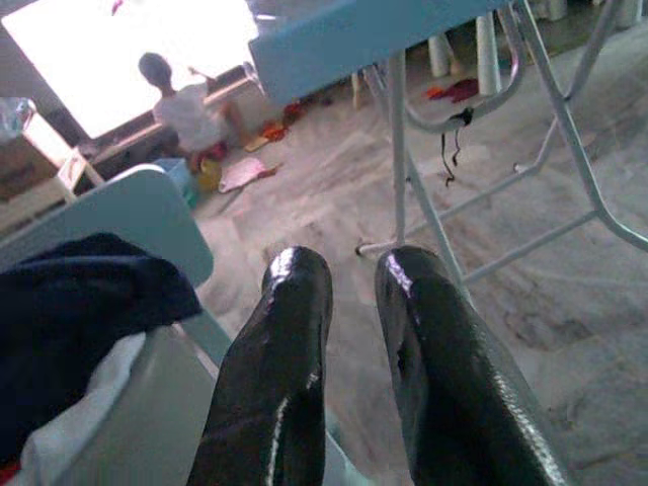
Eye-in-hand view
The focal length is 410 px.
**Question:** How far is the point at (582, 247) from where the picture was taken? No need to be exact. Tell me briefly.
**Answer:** The point at (582, 247) sits about 99 centimeters away.

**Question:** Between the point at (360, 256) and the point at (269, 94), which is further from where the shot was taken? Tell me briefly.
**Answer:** The point at (360, 256).

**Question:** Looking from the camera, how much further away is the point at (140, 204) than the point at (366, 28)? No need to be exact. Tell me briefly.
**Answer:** About 27 centimeters further away.

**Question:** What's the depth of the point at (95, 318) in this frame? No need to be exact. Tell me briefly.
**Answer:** 34 centimeters or so.

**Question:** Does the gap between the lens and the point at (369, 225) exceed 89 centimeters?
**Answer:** yes

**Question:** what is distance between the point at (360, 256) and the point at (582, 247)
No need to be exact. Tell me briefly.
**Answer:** Somewhere around 58 centimeters.

